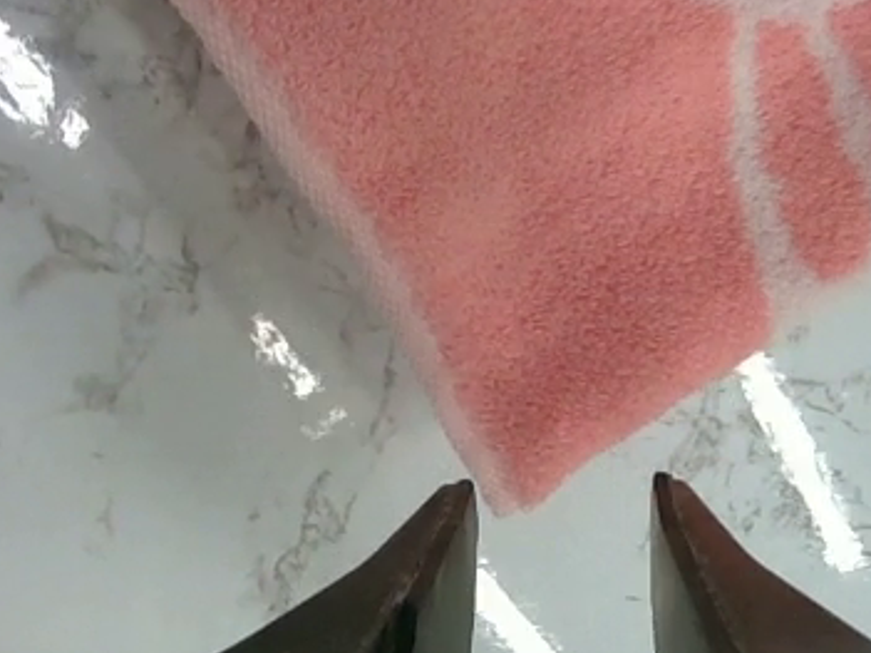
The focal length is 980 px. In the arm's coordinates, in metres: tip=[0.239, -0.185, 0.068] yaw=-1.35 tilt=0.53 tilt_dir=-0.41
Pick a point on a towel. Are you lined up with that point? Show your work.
Towel: at (631, 103)
Going straight down, the gripper lands at: (504, 407)
Offset right in the picture ≈ 0.027 m
Offset up in the picture ≈ 0.050 m
Picture right, in the arm's axes = (cos(yaw), sin(yaw)) = (cos(-1.35), sin(-1.35)) = (0.219, -0.976)
Picture up, in the arm's axes = (-sin(yaw), cos(yaw)) = (0.976, 0.219)
Move = offset right × picture right + offset up × picture up = 0.027 × (0.219, -0.976) + 0.050 × (0.976, 0.219) = (0.055, -0.015) m
New position = tip + move = (0.239, -0.185) + (0.055, -0.015) = (0.294, -0.200) m
Distance to move = √(0.055² + (-0.015)²) = 0.057 m
Lined up (within 0.02 m)? 0.057 ≥ 0.02, so no
